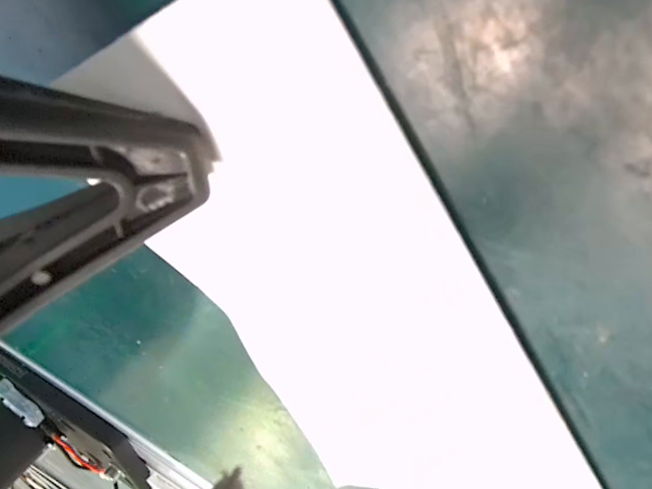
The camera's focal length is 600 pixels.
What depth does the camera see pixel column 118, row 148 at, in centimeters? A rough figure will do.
12 centimeters
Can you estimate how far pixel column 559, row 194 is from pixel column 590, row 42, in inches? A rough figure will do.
1 inch
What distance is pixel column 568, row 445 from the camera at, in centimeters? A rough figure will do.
12 centimeters
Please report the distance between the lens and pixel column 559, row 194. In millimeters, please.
81 millimeters
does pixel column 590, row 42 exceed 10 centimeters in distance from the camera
no
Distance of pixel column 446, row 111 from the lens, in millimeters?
85 millimeters
